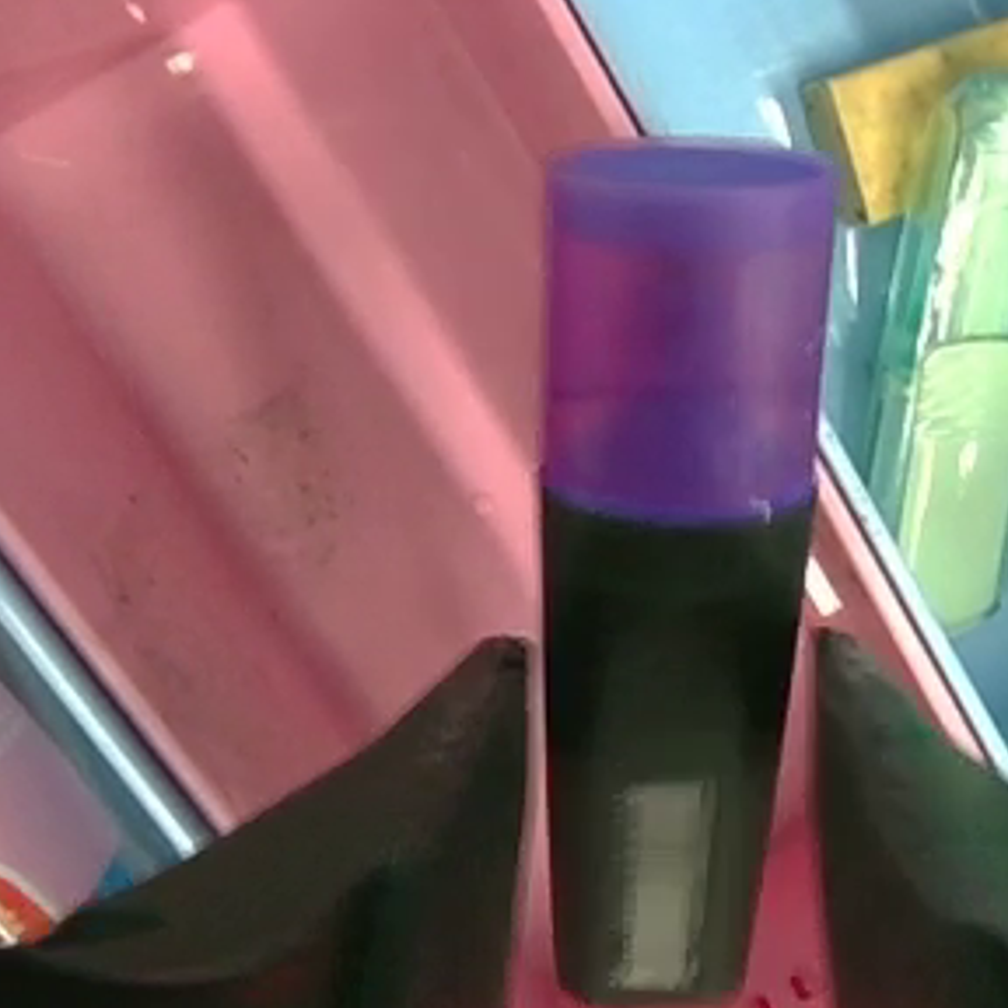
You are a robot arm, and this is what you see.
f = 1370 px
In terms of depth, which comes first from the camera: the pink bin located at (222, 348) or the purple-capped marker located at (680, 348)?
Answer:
purple-capped marker
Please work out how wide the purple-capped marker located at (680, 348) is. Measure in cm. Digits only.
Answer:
2.4
